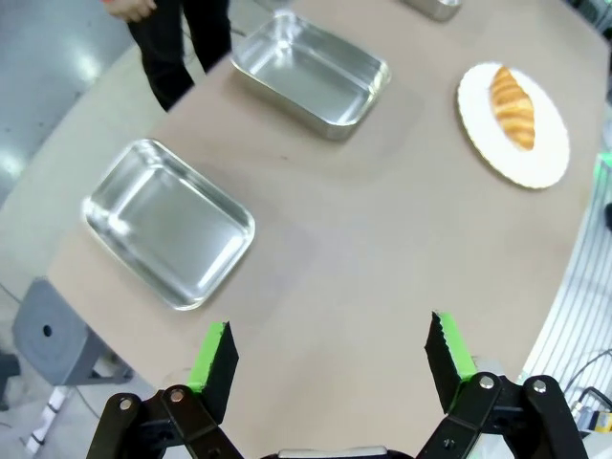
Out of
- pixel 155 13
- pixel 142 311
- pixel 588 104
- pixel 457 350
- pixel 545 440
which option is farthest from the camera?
pixel 155 13

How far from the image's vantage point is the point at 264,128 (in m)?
0.43

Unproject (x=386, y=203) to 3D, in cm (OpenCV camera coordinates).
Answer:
(10.1, -3.9, 42.4)

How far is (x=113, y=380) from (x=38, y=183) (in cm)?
100.7

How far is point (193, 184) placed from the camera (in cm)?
40.3

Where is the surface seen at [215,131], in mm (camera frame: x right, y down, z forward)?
(-118, -134, 429)

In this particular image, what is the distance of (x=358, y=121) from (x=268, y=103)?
123 millimetres

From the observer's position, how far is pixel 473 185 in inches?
17.27

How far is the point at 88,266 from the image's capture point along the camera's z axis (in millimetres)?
380

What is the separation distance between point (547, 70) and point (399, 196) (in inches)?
18.11

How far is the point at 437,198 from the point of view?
43.0cm

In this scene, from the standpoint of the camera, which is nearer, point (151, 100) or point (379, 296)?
point (379, 296)

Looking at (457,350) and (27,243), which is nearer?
(457,350)

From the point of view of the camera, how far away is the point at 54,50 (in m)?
1.47

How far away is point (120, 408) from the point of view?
0.277 ft

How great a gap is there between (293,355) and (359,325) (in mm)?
83

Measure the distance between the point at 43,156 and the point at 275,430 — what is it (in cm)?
171.9

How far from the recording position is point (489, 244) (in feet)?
1.38

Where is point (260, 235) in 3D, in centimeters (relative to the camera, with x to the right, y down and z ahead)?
(-5.3, 0.1, 40.5)

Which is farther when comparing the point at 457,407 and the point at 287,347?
the point at 287,347

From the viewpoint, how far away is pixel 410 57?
0.48 metres

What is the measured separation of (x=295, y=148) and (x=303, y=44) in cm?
16.7

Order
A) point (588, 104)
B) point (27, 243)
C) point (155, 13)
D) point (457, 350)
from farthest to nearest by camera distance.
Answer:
point (27, 243) > point (155, 13) > point (588, 104) > point (457, 350)
